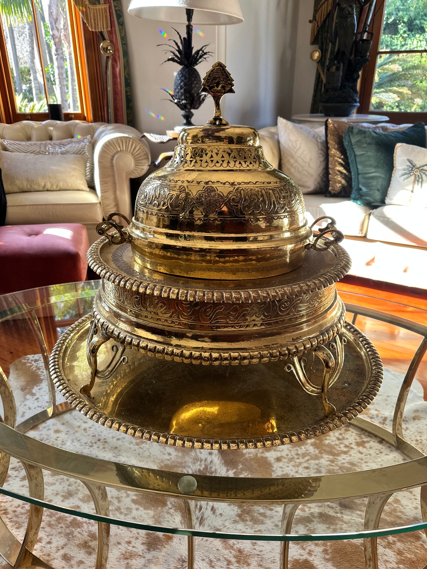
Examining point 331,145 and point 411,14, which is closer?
point 331,145

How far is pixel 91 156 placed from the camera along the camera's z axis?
2.37 m

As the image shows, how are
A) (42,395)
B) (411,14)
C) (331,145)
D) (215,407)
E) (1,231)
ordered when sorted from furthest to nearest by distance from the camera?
1. (411,14)
2. (331,145)
3. (1,231)
4. (42,395)
5. (215,407)

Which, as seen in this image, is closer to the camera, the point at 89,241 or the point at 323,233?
the point at 323,233

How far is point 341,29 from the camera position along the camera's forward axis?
7.91 ft

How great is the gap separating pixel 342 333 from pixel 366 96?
8.80ft

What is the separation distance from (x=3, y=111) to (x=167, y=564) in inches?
115

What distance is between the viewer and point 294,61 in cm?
306

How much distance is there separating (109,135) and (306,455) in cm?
184

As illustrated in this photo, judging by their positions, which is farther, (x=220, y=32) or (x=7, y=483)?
(x=220, y=32)

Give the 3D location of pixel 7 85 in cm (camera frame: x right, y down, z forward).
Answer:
(-134, -129, 272)

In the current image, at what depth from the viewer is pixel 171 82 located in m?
2.70

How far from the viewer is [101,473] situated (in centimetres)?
42

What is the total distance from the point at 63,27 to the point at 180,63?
50.9 inches

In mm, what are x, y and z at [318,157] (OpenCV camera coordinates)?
(515, -626, 2052)

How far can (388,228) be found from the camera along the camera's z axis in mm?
1794

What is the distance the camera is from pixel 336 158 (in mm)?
1997

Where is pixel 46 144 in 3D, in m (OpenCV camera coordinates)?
(-0.95, -0.80, 2.37)

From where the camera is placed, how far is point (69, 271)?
1472mm

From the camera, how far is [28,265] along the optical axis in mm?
1437

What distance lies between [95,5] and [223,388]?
2.92 meters

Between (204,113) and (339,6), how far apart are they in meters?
0.97

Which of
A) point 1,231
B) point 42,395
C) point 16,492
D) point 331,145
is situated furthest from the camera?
point 331,145
